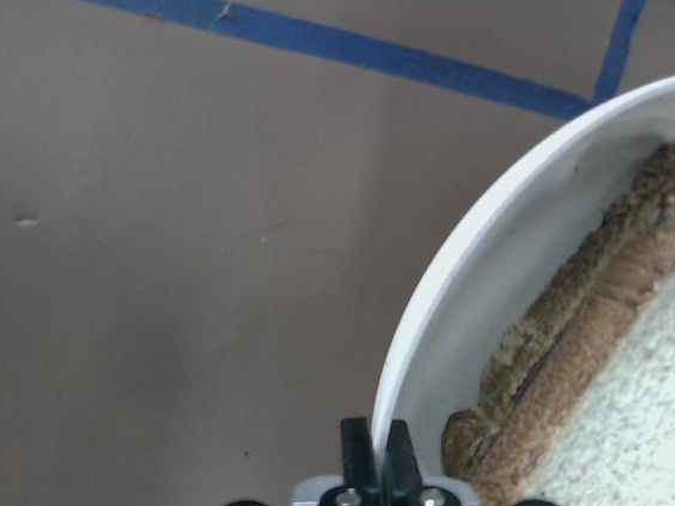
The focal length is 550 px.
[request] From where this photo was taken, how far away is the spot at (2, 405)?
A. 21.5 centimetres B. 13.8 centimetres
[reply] A.
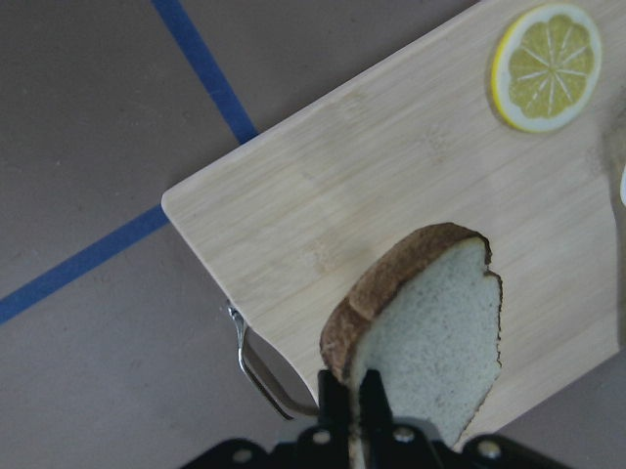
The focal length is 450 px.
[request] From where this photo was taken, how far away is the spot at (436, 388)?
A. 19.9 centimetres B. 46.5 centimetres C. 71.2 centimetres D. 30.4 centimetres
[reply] A.
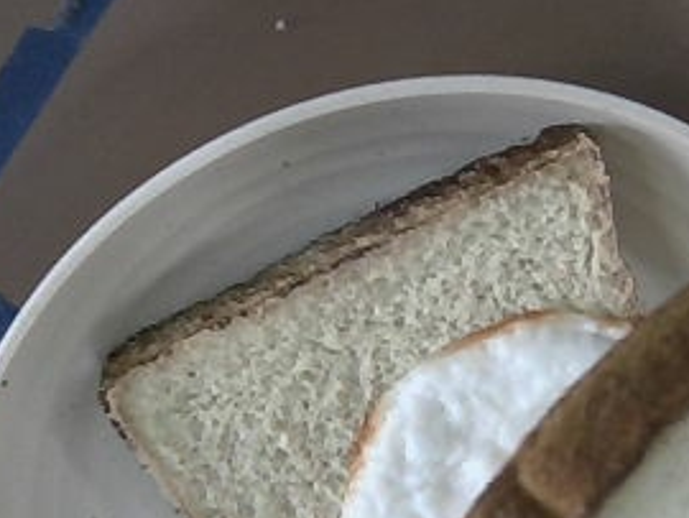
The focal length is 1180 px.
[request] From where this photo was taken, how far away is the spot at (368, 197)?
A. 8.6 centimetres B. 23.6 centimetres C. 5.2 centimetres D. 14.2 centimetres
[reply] B.
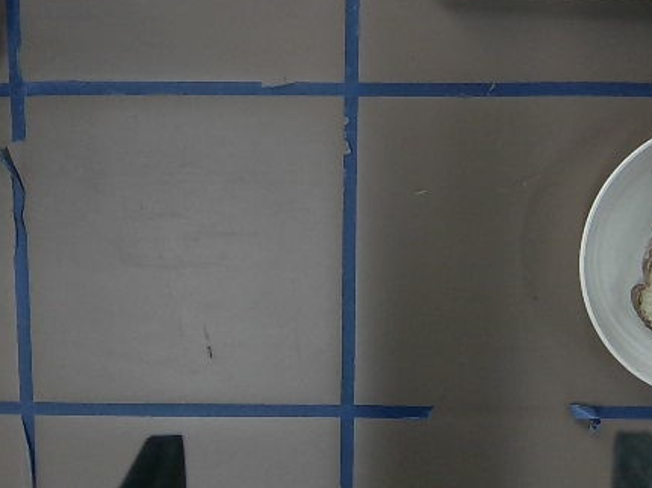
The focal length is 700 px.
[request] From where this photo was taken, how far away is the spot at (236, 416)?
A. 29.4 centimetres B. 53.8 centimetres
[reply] B.
